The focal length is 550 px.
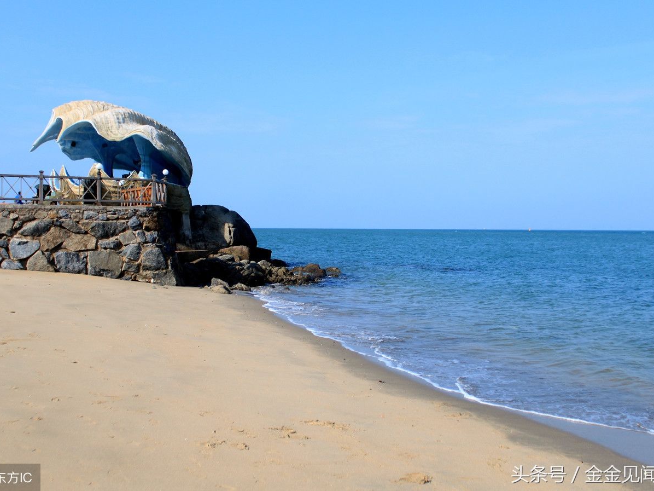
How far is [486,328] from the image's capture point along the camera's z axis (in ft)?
45.4

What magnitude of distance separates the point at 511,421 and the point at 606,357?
5.26 meters

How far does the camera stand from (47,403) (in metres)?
5.27

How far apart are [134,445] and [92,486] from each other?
0.73 meters

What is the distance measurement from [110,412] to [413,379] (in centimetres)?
493

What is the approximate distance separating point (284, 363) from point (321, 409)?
7.57ft

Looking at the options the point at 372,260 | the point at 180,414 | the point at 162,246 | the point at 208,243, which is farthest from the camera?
the point at 372,260

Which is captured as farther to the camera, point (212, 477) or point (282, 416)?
point (282, 416)

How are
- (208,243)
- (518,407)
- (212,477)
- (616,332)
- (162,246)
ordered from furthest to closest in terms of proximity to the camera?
1. (208,243)
2. (162,246)
3. (616,332)
4. (518,407)
5. (212,477)

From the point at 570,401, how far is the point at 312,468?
16.4 ft

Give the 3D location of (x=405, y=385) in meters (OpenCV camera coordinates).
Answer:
(1.17, 2.10, 8.25)

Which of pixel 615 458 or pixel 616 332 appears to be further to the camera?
pixel 616 332

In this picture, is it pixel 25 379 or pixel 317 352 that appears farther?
pixel 317 352

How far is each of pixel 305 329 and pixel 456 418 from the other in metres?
6.18

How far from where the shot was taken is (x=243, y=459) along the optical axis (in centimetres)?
464

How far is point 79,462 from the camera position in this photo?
4235 millimetres

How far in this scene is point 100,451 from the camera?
4.45 metres

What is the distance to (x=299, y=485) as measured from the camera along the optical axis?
4.32 metres

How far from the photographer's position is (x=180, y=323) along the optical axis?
1051cm

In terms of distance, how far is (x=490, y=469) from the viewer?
5.15 metres

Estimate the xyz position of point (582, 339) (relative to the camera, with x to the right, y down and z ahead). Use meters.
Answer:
(5.91, 2.18, 12.81)

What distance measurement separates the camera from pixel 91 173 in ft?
84.9

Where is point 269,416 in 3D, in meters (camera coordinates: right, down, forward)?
(-0.61, 1.81, 5.81)
